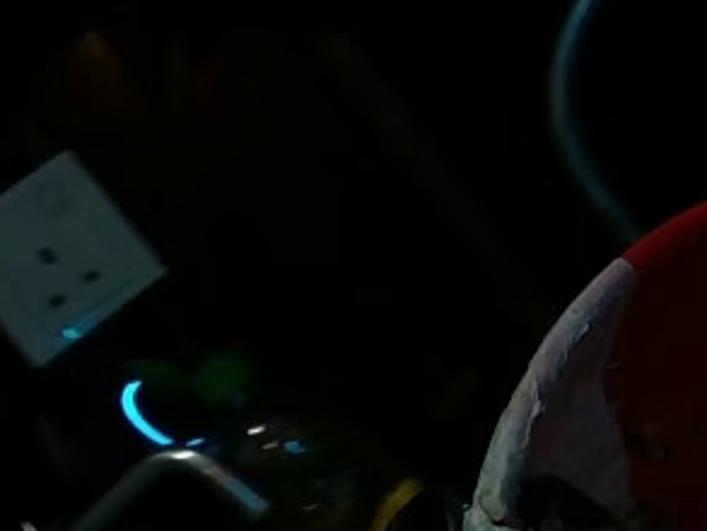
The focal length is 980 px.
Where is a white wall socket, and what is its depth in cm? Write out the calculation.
Location: (51, 259)
Edge pixels: (3, 195), (100, 322)
Apparent span = sqrt((100 - 3)^2 + (322 - 195)^2) = 160 px
True span: about 7.9 cm
Distance from the camera = focal length * true span / apparent span = 980 * 7.9 / 160 = 48.4 cm
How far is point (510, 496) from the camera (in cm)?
9.5
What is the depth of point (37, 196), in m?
0.488
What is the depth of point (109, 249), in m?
0.492
